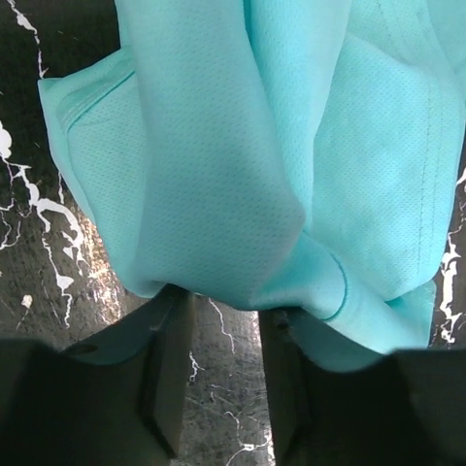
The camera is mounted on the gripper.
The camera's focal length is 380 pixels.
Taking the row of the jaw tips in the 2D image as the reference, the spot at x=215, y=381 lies below it.
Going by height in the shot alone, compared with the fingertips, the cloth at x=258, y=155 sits higher.
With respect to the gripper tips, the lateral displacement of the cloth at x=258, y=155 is 0.4in right.
